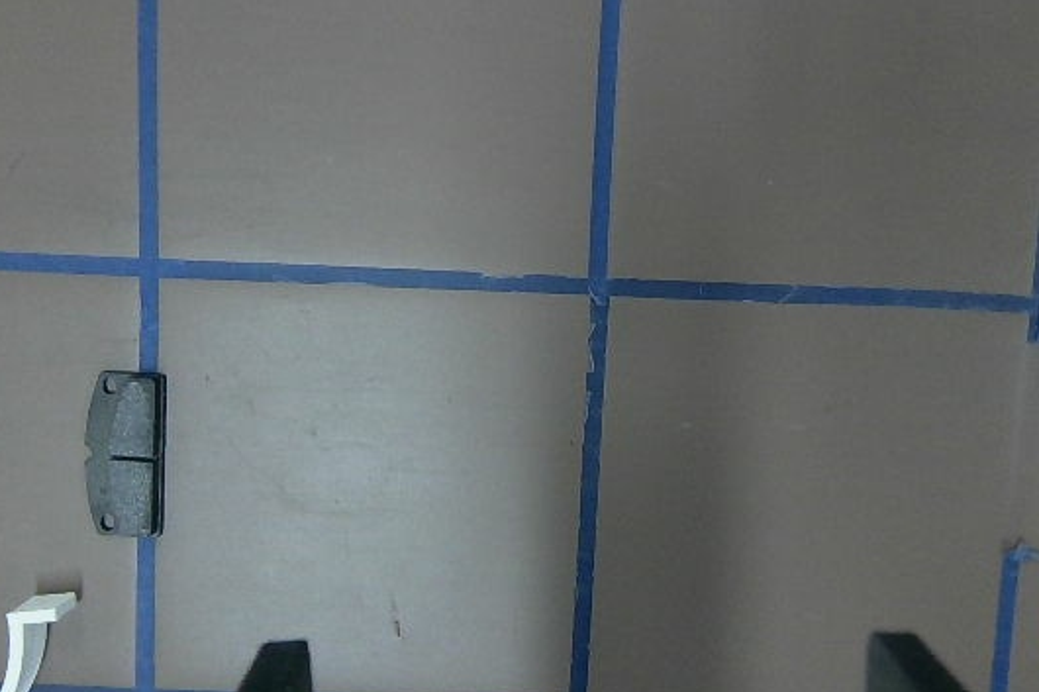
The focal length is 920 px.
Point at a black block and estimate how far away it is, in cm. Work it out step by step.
Position in the image: (128, 451)
Opposite edges: (125, 371), (125, 536)
Size in pixels = 536 - 371 = 165 px
True size ≈ 9.0 cm
Depth = focal length * true size / size in pixels = 920 * 9.0 / 165 = 50.2 cm
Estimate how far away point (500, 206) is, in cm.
48.8
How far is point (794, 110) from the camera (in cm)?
48.4
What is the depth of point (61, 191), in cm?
47.9
